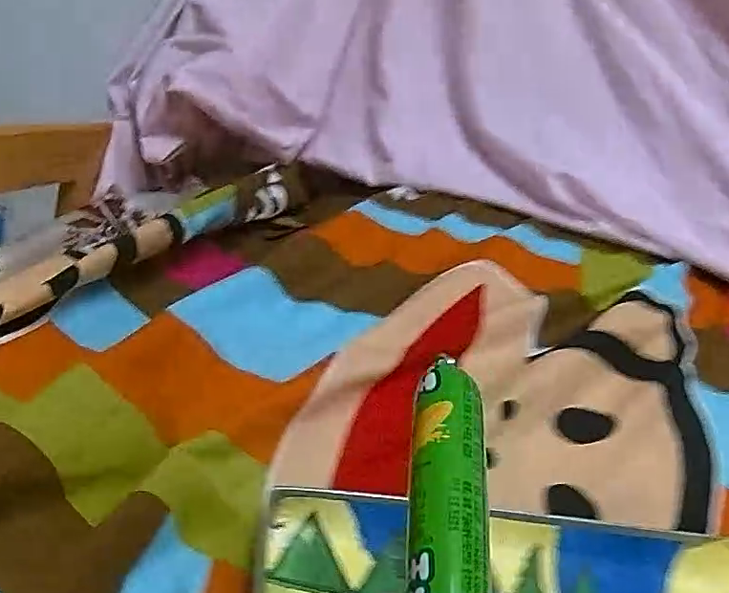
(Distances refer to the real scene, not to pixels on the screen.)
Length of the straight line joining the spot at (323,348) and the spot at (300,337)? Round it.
0.02 m
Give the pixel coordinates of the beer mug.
no beer mug in view
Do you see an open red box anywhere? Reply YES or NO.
NO
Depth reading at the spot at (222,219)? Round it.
0.61 m
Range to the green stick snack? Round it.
0.14 m
